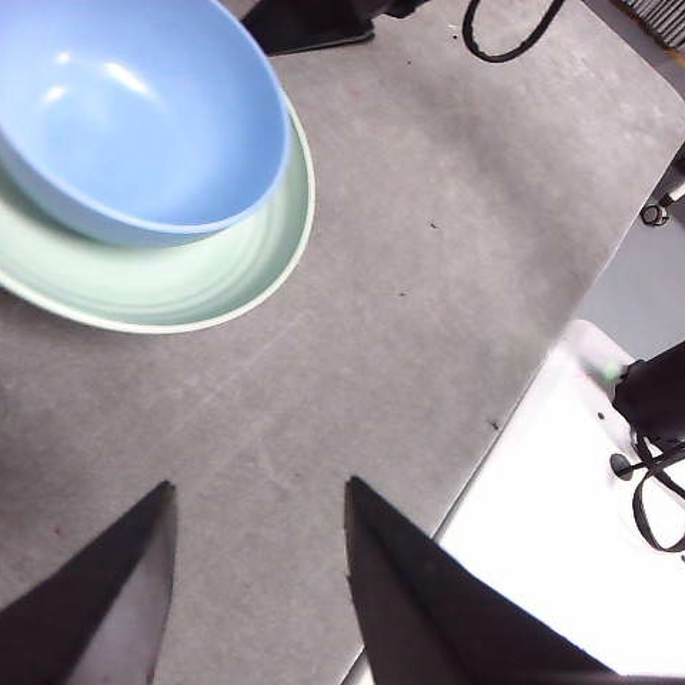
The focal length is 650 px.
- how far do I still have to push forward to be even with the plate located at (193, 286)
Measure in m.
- ~0.254 meters
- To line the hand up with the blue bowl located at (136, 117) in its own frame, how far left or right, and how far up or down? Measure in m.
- 0.073 meters to the left and 0.062 meters up
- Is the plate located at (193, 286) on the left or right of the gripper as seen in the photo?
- Left
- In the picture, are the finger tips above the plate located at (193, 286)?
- No
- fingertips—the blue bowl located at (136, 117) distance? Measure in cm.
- ~30.1 centimeters
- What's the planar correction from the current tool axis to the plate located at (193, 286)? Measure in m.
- 0.041 meters to the left and 0.028 meters down
